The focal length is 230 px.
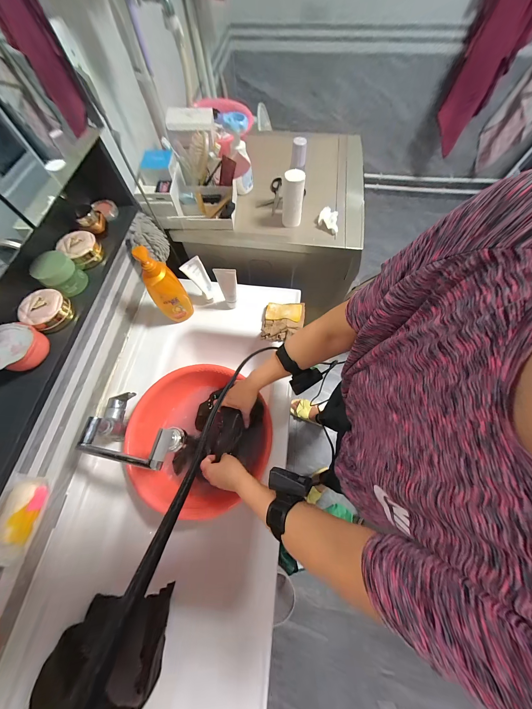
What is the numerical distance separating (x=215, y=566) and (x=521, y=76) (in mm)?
2582

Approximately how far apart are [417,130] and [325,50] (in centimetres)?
70.8

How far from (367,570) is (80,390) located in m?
0.65

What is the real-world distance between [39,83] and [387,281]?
2253mm

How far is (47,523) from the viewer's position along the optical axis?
50.8 centimetres

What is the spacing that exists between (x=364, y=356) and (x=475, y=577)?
23.6 cm

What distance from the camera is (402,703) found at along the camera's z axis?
0.72 metres

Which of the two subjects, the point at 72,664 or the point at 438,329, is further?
the point at 72,664

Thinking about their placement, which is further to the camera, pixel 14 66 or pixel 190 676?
pixel 14 66

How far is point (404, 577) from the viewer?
0.747 feet

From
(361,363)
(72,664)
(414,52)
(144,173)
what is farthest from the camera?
(414,52)

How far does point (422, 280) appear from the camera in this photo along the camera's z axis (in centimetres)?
23.8

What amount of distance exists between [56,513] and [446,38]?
7.758 feet

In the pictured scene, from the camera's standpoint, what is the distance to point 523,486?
159mm

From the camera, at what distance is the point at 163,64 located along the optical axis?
0.57 meters

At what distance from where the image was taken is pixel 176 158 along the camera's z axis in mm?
629

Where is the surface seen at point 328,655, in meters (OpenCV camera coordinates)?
(0.229, 1.114, 0.859)

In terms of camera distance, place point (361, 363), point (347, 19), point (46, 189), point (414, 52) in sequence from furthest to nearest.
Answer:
1. point (414, 52)
2. point (347, 19)
3. point (46, 189)
4. point (361, 363)

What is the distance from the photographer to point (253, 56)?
39.38 inches

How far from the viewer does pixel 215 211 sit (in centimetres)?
67.9

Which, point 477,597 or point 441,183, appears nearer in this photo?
point 477,597

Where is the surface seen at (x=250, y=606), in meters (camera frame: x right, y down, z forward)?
(-0.033, 0.551, 0.506)

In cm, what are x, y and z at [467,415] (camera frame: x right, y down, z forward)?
(17.4, 5.3, 20.0)
